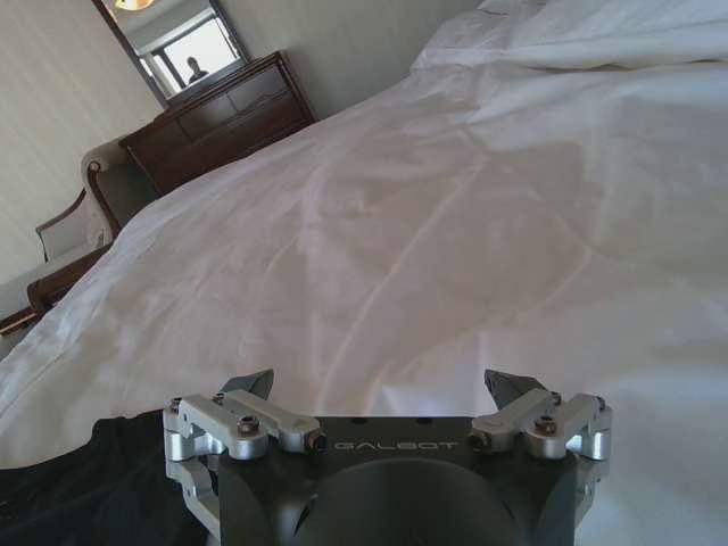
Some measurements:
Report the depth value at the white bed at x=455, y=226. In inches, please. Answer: 17.1 in.
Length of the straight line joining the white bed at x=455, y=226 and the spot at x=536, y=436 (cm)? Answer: 33.2 cm.
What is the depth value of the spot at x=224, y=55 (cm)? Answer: 300.1 cm.
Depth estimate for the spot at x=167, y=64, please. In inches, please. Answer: 118.0 in.
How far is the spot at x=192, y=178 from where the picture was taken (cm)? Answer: 290.6 cm.
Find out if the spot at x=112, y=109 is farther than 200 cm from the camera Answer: Yes.
